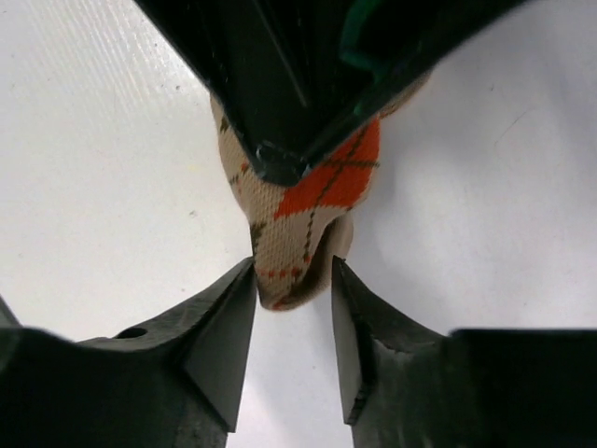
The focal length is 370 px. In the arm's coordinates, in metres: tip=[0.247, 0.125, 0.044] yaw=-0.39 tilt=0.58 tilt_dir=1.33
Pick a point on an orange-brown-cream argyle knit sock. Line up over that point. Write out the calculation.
Orange-brown-cream argyle knit sock: pixel (299, 223)
Spot straight below the gripper: (293, 267)
Gap right in the picture ≈ 0.006 m
Gap up in the picture ≈ 0.026 m
Picture right, in the arm's axes = (cos(yaw), sin(yaw)) = (cos(-0.39), sin(-0.39)) = (0.925, -0.380)
Picture up, in the arm's axes = (-sin(yaw), cos(yaw)) = (0.380, 0.925)
Move = gap right · picture right + gap up · picture up = 0.006 · (0.925, -0.380) + 0.026 · (0.380, 0.925) = (0.015, 0.022) m
Goal = tip + move = (0.247, 0.125) + (0.015, 0.022) = (0.262, 0.147) m
Length of the move = √(0.015² + 0.022²) = 0.027 m
Lined up to begin with (within 0.02 m)? 0.027 ≥ 0.02, so no
